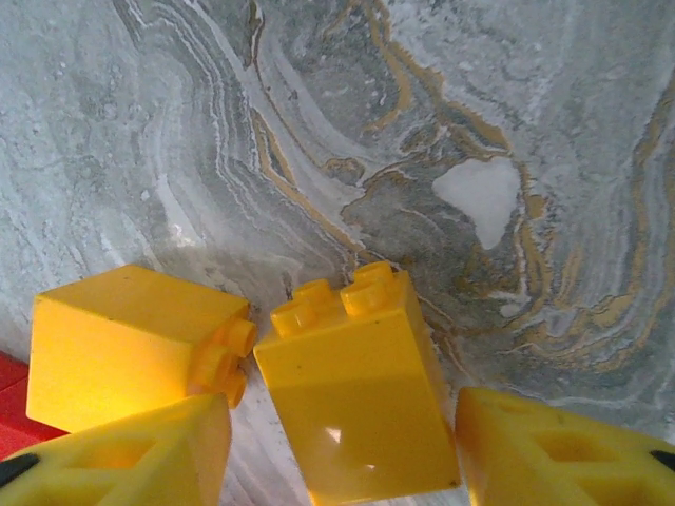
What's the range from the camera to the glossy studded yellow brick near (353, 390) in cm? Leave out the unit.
8.2
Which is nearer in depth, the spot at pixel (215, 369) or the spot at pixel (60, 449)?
spot at pixel (60, 449)
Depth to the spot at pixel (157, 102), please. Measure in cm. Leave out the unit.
10.9
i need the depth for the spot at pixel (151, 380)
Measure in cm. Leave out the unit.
8.7
